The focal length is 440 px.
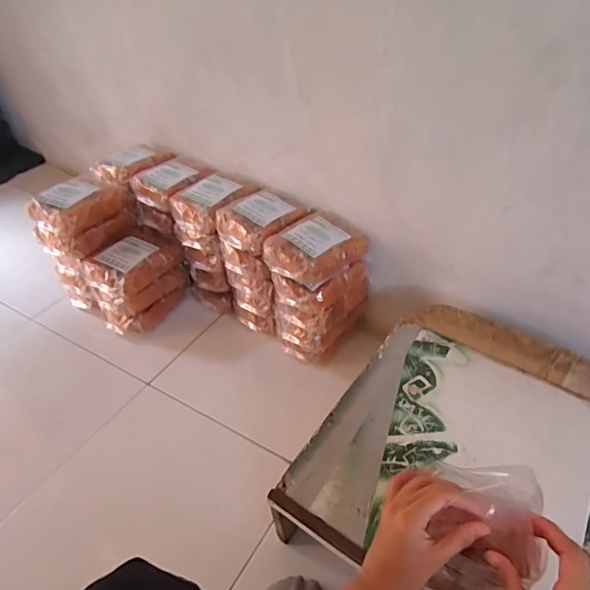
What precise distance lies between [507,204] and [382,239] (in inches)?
10.24

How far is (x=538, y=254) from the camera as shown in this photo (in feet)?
2.191

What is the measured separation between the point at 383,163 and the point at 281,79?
0.856 ft

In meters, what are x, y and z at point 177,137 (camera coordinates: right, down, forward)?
(-0.294, -0.398, 1.164)

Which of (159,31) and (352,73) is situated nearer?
(352,73)

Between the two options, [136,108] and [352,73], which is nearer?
[352,73]

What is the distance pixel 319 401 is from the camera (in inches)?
38.45

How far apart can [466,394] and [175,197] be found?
2.362 feet

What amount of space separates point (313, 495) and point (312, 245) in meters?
0.428

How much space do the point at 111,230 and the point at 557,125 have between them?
0.922 metres

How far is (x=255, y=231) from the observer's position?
34.88 inches

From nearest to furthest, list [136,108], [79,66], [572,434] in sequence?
[572,434]
[136,108]
[79,66]

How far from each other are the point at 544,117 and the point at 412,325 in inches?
15.26

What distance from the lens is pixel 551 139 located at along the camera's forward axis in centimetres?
57.3

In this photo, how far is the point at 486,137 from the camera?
637mm

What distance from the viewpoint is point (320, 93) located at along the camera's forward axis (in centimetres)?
79.8

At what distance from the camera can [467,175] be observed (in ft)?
2.254

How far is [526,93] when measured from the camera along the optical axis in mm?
567

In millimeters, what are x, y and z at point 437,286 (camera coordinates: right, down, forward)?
(275, -15, 838)

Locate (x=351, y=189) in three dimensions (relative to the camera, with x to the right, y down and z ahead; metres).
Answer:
(0.111, -0.203, 0.857)

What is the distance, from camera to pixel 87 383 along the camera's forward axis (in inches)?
38.51

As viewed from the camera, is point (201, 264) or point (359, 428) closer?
point (359, 428)

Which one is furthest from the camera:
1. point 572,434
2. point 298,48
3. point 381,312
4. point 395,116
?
point 381,312
